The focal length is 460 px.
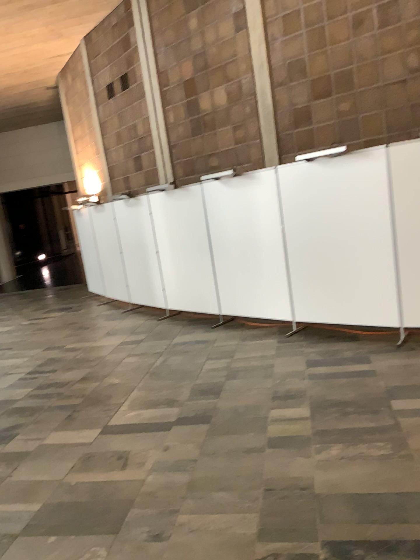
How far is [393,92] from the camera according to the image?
4637 millimetres

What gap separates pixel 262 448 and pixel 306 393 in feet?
2.86

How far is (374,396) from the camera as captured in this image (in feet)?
11.9

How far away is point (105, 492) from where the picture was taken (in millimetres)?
2896

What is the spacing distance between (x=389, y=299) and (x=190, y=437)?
101 inches

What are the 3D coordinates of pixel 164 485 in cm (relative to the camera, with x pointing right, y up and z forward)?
(-28, -131, 288)

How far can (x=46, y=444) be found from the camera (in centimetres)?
367

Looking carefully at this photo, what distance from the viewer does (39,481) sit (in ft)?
10.3

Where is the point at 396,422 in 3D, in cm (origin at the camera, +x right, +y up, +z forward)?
(129, -102, 321)

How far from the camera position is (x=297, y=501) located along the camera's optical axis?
2.55 metres

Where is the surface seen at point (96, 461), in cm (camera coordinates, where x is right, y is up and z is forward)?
(-80, -132, 328)

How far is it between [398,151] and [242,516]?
352 centimetres

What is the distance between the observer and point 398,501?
7.95ft

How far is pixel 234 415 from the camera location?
367 centimetres

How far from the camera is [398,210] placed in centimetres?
450

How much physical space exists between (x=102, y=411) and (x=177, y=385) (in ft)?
2.44
